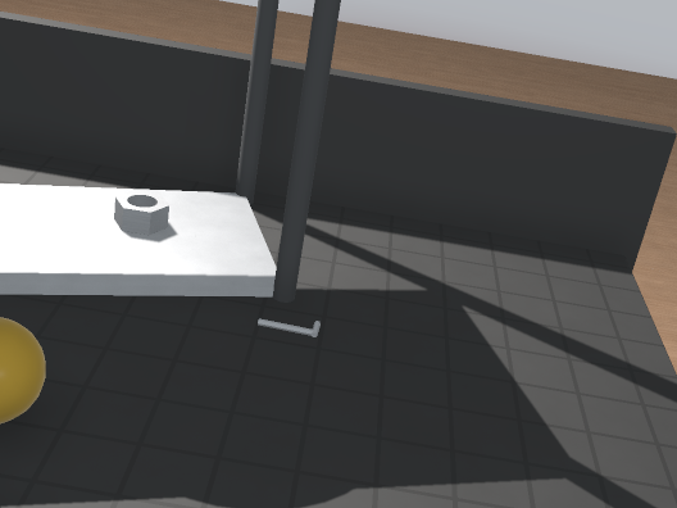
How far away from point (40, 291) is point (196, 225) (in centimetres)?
16.4

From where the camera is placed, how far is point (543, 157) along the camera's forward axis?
2.950ft

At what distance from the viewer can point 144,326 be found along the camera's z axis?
0.690m

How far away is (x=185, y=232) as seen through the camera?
0.813 m

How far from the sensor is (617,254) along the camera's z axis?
0.933 m

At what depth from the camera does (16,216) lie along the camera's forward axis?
0.793 m

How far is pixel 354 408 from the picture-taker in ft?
2.102

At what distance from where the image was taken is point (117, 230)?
798 mm

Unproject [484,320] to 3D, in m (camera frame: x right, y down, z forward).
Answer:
(0.114, 0.052, 0.776)

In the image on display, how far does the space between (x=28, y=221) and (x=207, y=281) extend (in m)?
0.161

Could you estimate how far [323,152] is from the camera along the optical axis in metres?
0.912

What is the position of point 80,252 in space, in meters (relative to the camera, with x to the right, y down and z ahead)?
(-0.197, -0.001, 0.755)

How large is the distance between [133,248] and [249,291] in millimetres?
101

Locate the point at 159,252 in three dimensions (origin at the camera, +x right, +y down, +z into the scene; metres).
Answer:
(-0.140, -0.002, 0.776)

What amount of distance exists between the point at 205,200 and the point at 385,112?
0.586ft

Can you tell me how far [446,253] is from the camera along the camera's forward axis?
877 mm
